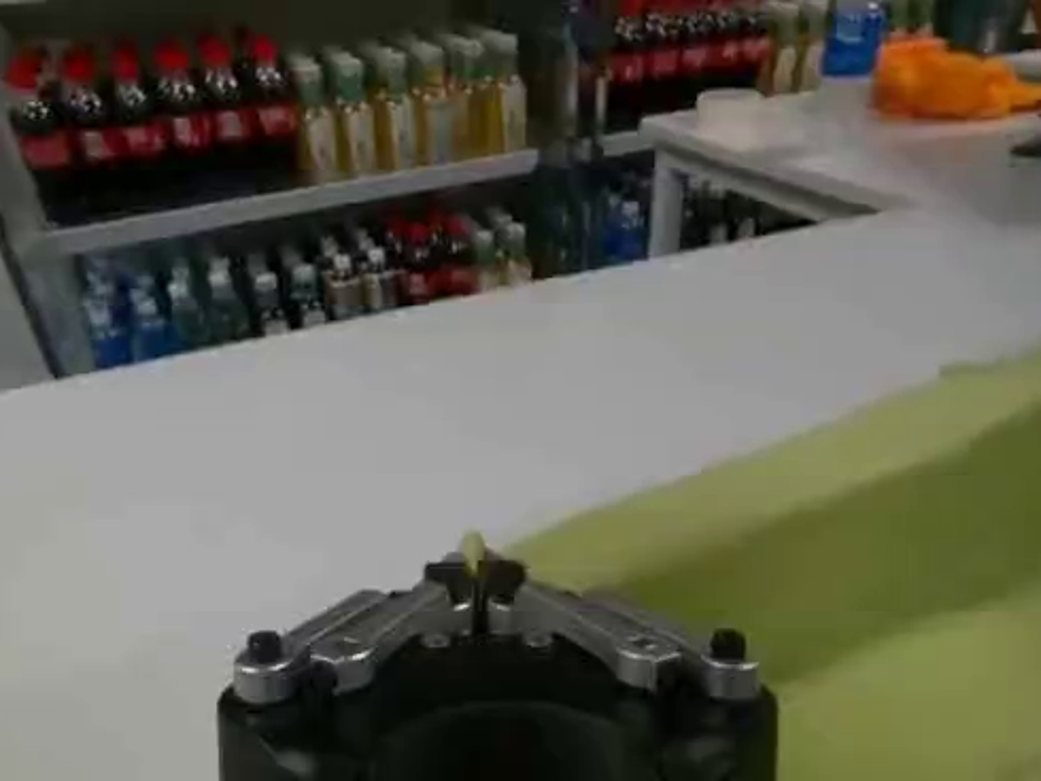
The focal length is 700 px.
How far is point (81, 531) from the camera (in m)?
0.396
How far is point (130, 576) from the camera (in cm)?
36.3
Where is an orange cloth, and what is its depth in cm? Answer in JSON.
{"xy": [935, 81], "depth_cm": 101.5}
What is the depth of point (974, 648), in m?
0.279
